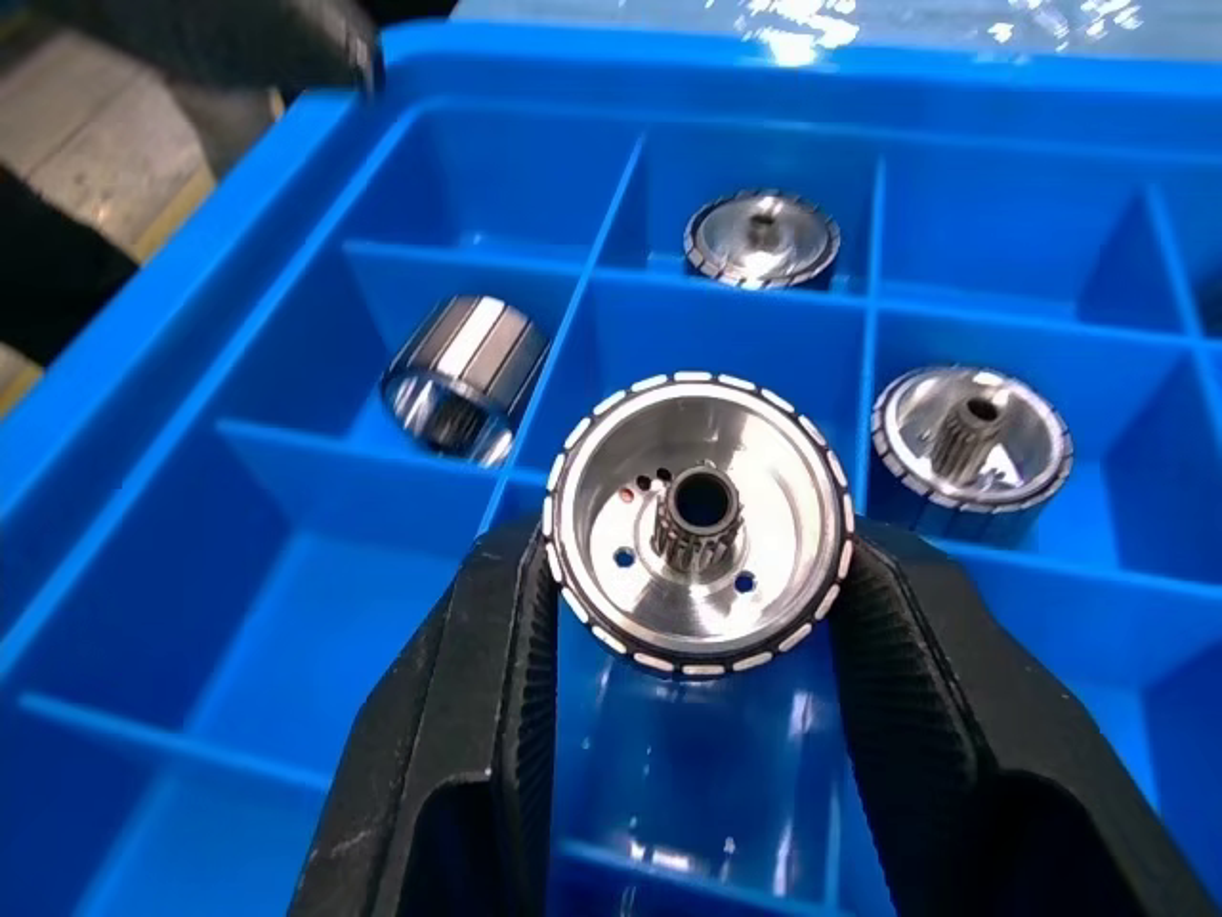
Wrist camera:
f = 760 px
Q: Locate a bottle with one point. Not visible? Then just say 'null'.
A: null
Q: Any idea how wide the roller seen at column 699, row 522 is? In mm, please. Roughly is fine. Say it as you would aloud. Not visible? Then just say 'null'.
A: thirty-seven millimetres
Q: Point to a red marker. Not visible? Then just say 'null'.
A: null
